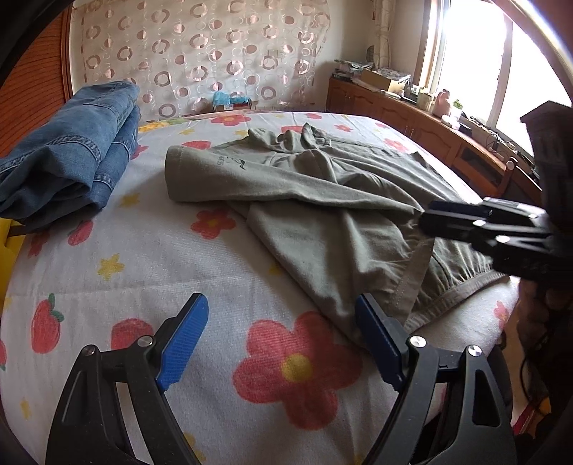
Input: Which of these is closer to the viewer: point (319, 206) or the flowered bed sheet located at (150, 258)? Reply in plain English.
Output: Between point (319, 206) and the flowered bed sheet located at (150, 258), the lens is nearest to the flowered bed sheet located at (150, 258).
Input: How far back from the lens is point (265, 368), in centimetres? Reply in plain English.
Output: In camera coordinates, point (265, 368) has a depth of 9.9 cm.
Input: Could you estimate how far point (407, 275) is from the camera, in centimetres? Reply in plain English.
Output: In this image, the depth of point (407, 275) is roughly 12.6 cm.
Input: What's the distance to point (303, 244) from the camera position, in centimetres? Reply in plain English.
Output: In this image, the depth of point (303, 244) is roughly 15.1 cm.
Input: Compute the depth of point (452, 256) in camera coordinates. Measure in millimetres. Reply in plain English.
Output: Point (452, 256) lies at roughly 156 mm from the camera.
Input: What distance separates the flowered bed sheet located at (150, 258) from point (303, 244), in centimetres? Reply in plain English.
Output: The direct distance between the flowered bed sheet located at (150, 258) and point (303, 244) works out to 10.8 cm.
